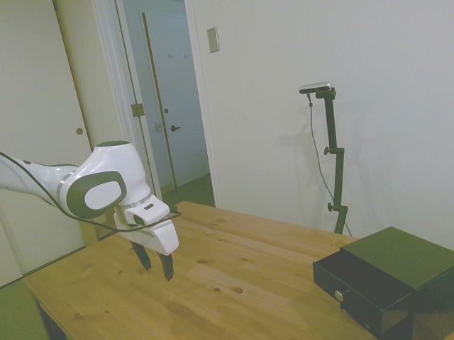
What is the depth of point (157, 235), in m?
0.584
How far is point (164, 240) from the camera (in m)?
0.589
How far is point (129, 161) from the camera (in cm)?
57.6
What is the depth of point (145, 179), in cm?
61.7
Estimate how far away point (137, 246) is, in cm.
70.2
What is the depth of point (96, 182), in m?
0.513
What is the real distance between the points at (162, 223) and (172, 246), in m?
0.055
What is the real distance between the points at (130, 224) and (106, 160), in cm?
16.3
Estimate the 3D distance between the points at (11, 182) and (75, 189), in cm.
12.5
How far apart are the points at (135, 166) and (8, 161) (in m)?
0.219
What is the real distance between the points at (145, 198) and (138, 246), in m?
0.166
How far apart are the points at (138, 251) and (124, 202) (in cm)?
18.1
